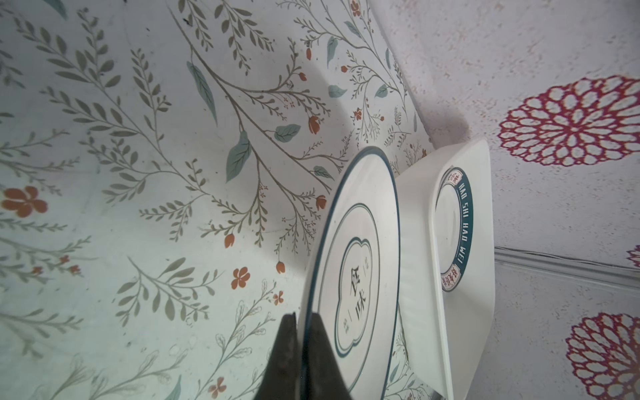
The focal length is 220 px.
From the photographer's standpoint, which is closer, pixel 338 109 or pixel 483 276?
pixel 338 109

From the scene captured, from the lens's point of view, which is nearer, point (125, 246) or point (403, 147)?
point (125, 246)

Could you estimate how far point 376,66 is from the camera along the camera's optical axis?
28.3 centimetres

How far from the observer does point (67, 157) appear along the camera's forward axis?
117 mm

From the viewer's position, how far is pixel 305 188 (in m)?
0.21

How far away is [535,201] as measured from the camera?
1.556 ft

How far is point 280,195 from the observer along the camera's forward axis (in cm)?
19.8

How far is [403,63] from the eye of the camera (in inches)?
13.69

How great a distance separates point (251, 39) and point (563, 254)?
2.804ft

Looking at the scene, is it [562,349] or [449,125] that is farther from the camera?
[562,349]

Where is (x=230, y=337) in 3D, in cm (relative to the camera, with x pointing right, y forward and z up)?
(-5.8, 17.4, -10.1)

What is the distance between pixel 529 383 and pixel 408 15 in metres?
0.81

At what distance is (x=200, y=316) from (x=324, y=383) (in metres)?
0.13

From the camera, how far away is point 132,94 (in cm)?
13.2

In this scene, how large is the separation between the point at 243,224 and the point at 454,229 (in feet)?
1.21

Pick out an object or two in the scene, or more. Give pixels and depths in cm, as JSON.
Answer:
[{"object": "gripped clover plate", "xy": [356, 277], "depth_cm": 15.4}]

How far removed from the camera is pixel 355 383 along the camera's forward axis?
152 mm

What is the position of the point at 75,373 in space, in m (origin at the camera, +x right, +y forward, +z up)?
(-0.125, 0.122, -0.090)
